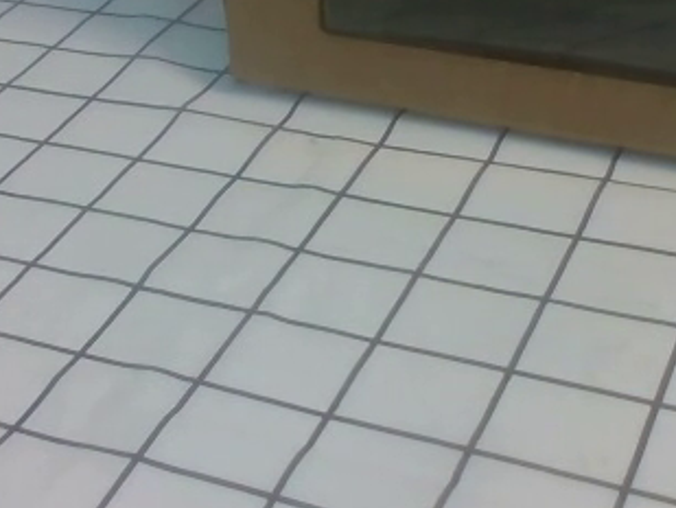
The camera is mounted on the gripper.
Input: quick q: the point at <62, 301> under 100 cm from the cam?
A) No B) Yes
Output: B)
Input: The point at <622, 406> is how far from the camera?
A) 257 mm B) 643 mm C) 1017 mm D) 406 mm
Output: D)
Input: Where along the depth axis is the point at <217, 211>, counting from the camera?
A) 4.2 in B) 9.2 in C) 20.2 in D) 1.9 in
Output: C)
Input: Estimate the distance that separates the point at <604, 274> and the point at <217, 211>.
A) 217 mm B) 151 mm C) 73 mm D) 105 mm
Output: B)
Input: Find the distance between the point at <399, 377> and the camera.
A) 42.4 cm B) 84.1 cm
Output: A)
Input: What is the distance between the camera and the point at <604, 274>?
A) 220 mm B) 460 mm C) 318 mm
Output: B)
